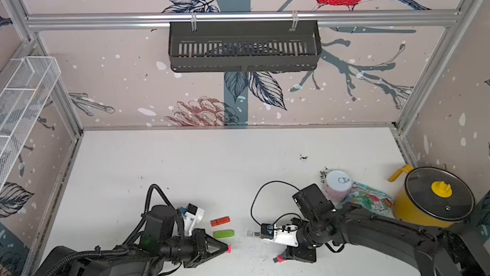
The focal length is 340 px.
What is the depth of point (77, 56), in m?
1.05
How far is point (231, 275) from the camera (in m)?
0.89
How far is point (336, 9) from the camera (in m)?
0.96
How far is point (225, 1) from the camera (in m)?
0.95
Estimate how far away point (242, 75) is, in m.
1.12
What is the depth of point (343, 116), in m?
1.25
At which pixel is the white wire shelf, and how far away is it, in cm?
(4, 118), 82.6 cm
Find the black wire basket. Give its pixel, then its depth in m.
(249, 45), 1.077 m
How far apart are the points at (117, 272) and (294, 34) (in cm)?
75.1
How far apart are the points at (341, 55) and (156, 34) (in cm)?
57.3
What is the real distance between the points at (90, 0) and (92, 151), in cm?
50.3
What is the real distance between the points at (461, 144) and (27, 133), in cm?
112.1
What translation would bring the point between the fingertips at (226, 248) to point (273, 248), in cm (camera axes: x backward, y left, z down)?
-7.8, -13.2, 2.2
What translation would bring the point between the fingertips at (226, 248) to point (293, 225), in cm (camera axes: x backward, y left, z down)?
1.7, -16.8, -6.1
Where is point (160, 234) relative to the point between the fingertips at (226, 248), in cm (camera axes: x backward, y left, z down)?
12.1, 14.3, -6.2
